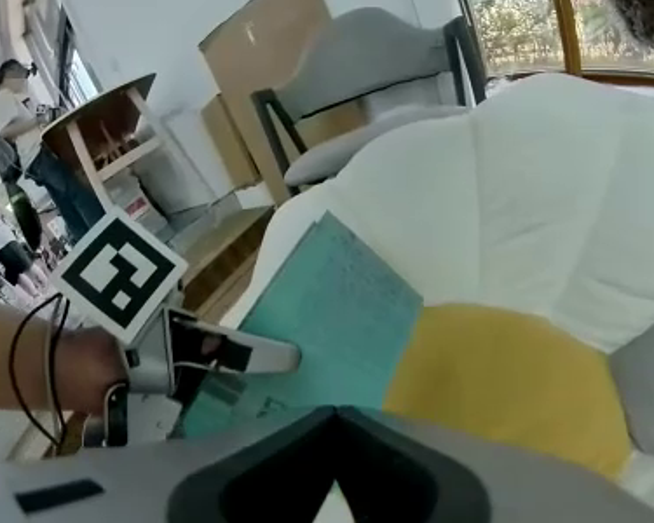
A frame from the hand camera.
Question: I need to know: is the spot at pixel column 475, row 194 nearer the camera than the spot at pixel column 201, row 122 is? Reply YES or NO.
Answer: YES.

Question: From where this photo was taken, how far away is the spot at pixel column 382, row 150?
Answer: About 416 millimetres.

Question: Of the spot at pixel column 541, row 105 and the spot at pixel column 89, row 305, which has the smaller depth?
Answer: The spot at pixel column 89, row 305.

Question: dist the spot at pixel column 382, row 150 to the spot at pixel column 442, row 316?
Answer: About 293 millimetres.

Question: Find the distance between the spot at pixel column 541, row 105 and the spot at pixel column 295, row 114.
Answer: About 595 millimetres.

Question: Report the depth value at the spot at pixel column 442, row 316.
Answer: About 409 millimetres.

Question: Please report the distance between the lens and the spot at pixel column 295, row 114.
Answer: About 693 millimetres.

